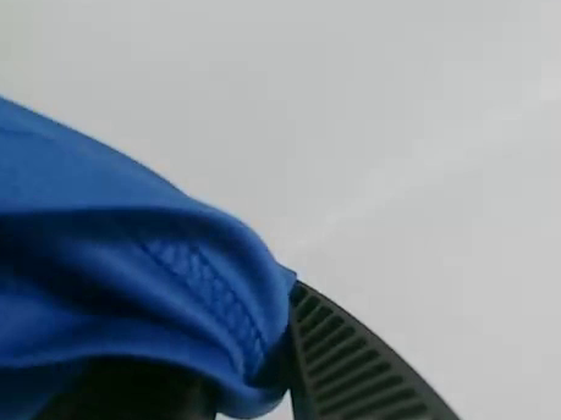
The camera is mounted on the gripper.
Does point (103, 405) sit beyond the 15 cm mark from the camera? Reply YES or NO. NO
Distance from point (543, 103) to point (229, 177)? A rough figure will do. 33 cm
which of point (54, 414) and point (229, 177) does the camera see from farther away point (229, 177)
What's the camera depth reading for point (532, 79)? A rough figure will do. 54 cm
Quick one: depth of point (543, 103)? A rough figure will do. 56 cm
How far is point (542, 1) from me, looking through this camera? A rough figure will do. 50 cm
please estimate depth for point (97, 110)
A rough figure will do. 49 cm
